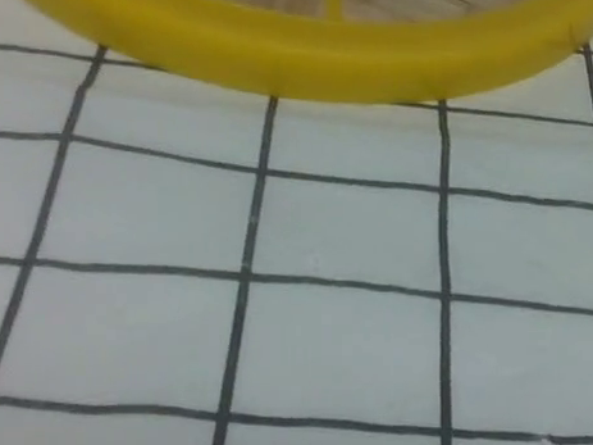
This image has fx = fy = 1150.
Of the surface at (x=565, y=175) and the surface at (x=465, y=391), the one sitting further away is the surface at (x=565, y=175).
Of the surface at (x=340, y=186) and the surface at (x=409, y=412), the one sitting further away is the surface at (x=340, y=186).
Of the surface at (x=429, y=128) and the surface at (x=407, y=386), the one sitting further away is the surface at (x=429, y=128).
